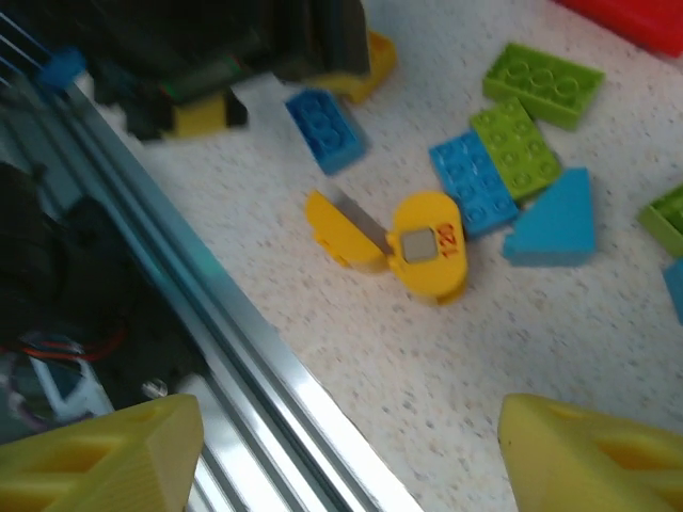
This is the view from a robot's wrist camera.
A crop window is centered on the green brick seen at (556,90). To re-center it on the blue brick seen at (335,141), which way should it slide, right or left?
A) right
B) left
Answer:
B
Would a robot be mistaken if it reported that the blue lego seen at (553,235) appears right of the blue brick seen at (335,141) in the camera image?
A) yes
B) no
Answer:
B
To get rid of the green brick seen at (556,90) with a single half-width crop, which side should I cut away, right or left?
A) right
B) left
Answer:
A
